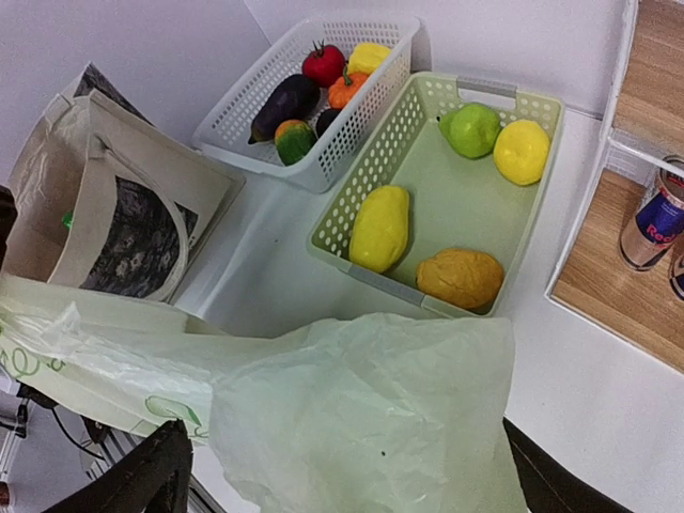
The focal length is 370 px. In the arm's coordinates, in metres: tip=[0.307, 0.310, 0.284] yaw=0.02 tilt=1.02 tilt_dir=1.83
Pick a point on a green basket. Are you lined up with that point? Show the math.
Green basket: pixel (464, 205)
Where the gripper would land if lowered vertically: (332, 444)
Gap right in the image ~ 0.068 m
Gap up in the image ~ 0.262 m
Image right, in the arm's axes = (cos(yaw), sin(yaw)) = (cos(0.02), sin(0.02)) = (1.000, 0.020)
Image up, in the arm's axes = (-sin(yaw), cos(yaw)) = (-0.020, 1.000)
Move = gap right * image right + gap up * image up = 0.068 * (1.000, 0.020) + 0.262 * (-0.020, 1.000) = (0.063, 0.263) m
Target = tip + move = (0.307, 0.310) + (0.063, 0.263) = (0.370, 0.573) m
Length of the move = sqrt(0.063**2 + 0.263**2) = 0.270 m
Lined up (within 0.02 m)? 0.270 >= 0.02, so no
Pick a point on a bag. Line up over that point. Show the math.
Bag: pixel (120, 203)
Where the gripper would land if lowered vertically: (332, 444)
Gap right in the image ~ -0.278 m
Gap up in the image ~ 0.232 m
Image right, in the arm's axes = (cos(yaw), sin(yaw)) = (cos(0.02), sin(0.02)) = (1.000, 0.020)
Image up, in the arm's axes = (-sin(yaw), cos(yaw)) = (-0.020, 1.000)
Move = gap right * image right + gap up * image up = -0.278 * (1.000, 0.020) + 0.232 * (-0.020, 1.000) = (-0.283, 0.226) m
Target = tip + move = (0.307, 0.310) + (-0.283, 0.226) = (0.024, 0.536) m
Length of the move = sqrt((-0.283)**2 + 0.226**2) = 0.362 m
Already lined up (within 0.02 m)? 0.362 >= 0.02, so no
